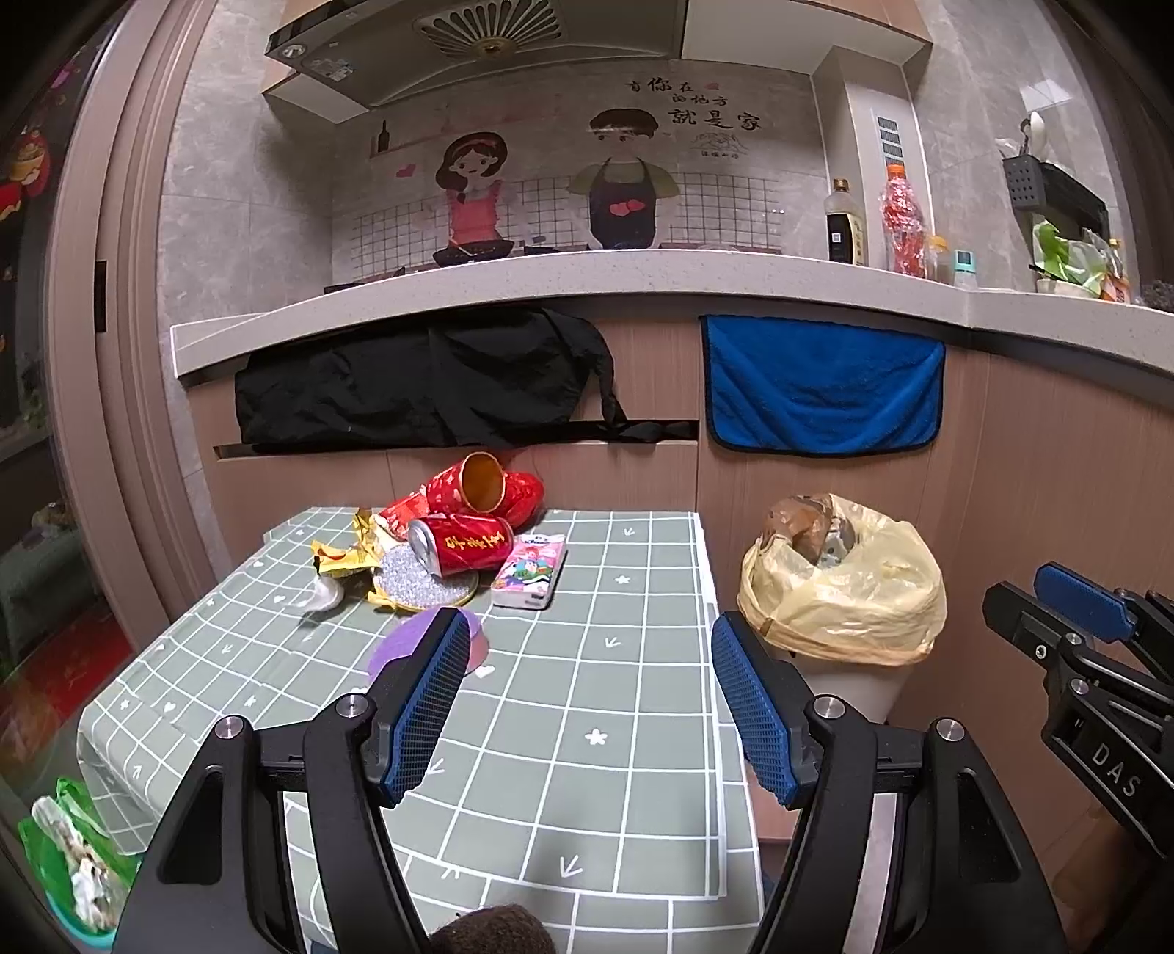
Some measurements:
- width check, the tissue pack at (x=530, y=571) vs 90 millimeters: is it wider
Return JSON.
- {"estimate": false}
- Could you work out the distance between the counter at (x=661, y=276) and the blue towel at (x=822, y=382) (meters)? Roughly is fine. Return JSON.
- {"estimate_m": 0.24}
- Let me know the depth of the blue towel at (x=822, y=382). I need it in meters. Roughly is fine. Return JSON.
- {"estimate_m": 0.50}
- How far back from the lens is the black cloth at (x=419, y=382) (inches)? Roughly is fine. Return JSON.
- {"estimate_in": 22}
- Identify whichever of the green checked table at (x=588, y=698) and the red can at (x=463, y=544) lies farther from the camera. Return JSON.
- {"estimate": "red can"}
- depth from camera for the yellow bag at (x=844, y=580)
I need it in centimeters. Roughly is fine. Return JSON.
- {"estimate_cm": 38}
